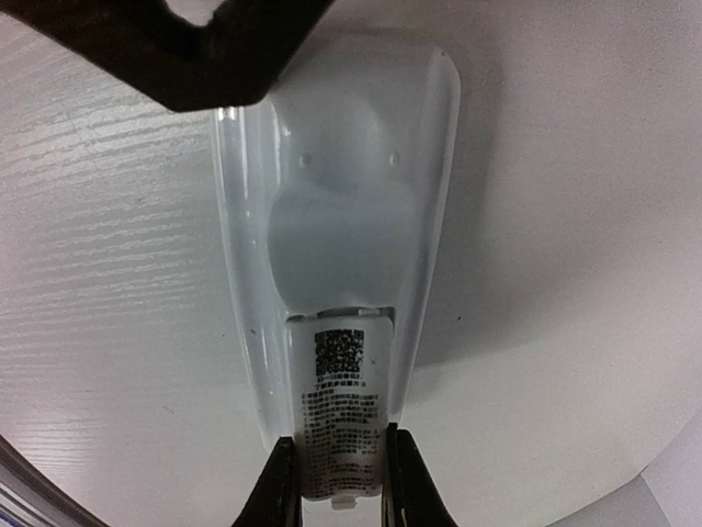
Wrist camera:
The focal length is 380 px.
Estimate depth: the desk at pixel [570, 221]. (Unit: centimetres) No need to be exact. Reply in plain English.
From where the picture was taken, the desk at pixel [570, 221] is about 11 centimetres away.
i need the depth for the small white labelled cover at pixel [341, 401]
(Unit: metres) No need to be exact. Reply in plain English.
The camera is separated from the small white labelled cover at pixel [341, 401] by 0.08 metres.
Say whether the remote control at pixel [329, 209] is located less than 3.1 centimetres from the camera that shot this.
No.
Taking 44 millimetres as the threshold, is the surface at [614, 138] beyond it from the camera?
Yes.
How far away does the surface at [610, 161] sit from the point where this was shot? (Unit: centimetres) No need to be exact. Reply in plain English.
The depth of the surface at [610, 161] is 10 centimetres.
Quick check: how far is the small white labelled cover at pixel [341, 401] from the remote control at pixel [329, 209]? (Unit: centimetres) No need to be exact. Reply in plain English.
The distance separating the small white labelled cover at pixel [341, 401] and the remote control at pixel [329, 209] is roughly 4 centimetres.
